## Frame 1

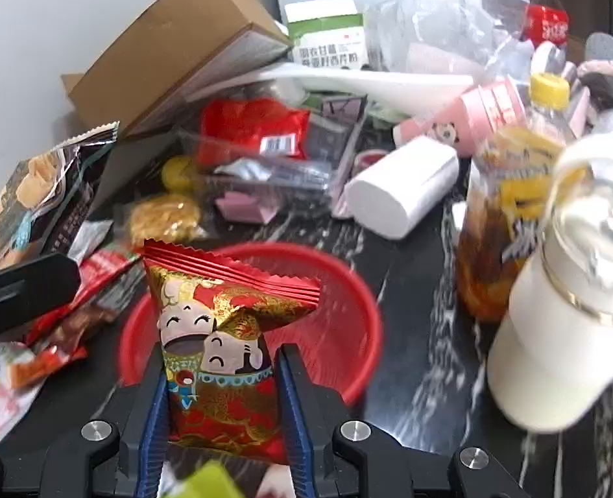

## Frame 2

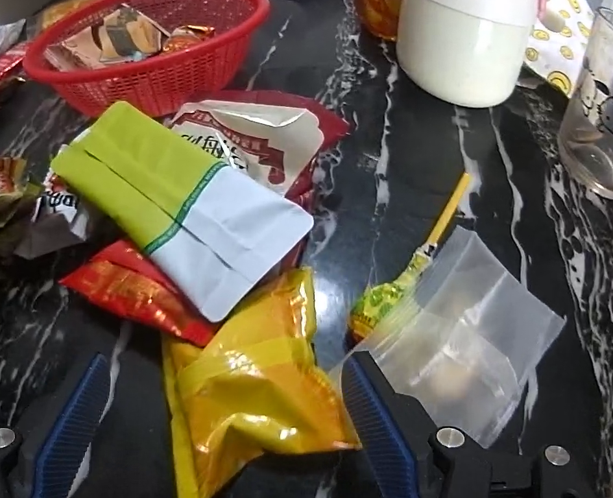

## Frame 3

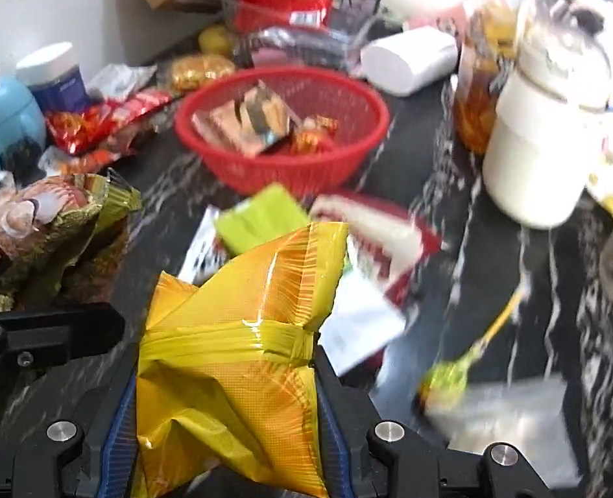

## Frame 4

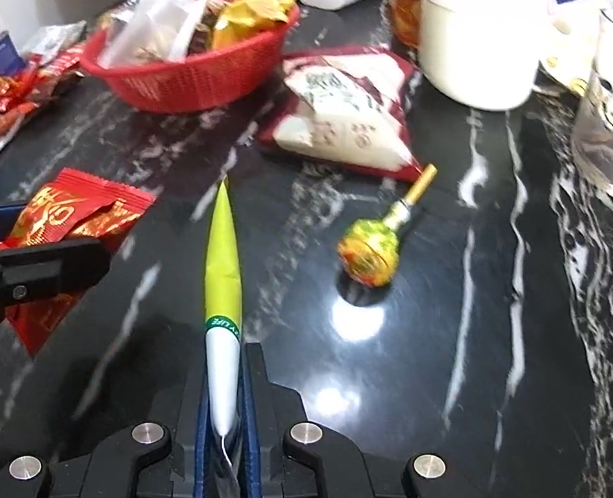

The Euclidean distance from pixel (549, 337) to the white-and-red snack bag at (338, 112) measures 16.4 centimetres.
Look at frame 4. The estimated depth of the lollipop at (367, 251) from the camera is 17.2 centimetres.
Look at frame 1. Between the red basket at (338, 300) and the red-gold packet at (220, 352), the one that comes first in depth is the red-gold packet.
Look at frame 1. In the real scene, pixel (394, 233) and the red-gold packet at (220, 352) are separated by 33.6 centimetres, point to point.
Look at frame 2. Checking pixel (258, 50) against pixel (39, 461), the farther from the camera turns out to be pixel (258, 50).
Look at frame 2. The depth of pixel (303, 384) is 12.4 centimetres.
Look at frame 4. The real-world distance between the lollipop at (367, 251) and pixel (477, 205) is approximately 9.1 centimetres.
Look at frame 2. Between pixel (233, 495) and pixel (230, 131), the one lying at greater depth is pixel (230, 131).
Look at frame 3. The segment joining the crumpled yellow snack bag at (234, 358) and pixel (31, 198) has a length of 8.1 centimetres.
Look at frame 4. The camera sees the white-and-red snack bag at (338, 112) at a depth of 21.8 centimetres.
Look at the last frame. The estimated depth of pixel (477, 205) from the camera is 21.8 centimetres.
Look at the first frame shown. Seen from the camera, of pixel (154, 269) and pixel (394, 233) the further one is pixel (394, 233).
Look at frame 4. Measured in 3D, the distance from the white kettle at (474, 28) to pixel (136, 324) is 27.2 centimetres.
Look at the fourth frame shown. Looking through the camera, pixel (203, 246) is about 20.6 centimetres away.
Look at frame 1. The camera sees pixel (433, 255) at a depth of 39.6 centimetres.
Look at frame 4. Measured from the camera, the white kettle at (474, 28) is 22.0 centimetres away.
